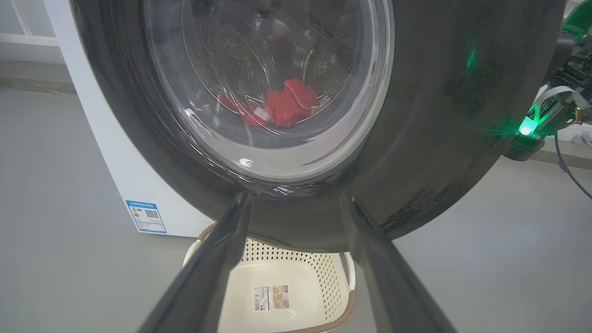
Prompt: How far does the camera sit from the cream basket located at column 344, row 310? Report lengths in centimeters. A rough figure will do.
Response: 38 cm

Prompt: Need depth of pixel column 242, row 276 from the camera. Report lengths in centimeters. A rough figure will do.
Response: 52 cm

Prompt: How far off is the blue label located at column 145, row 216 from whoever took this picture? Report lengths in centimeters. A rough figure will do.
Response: 53 cm

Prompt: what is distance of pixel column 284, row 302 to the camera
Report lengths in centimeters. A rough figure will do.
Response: 48 cm

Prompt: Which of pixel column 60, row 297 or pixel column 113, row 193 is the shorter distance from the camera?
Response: pixel column 60, row 297

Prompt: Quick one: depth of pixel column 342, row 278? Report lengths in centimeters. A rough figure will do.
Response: 43 cm

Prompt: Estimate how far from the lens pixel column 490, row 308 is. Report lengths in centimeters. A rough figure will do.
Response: 52 cm

